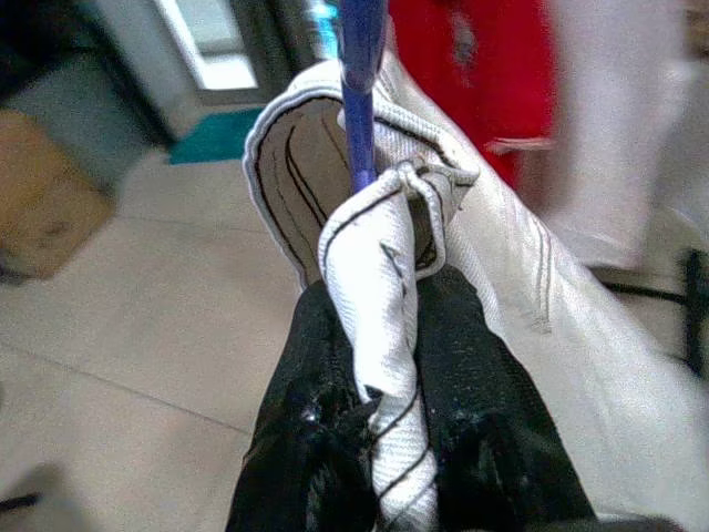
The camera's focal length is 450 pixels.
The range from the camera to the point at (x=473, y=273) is 89 millimetres.
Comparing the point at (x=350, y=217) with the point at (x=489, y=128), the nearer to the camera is the point at (x=350, y=217).
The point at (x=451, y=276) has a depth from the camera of 75 millimetres.
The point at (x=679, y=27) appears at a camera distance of 406 millimetres.
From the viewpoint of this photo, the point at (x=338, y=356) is 61 millimetres away.
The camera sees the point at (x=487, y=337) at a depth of 65 millimetres.
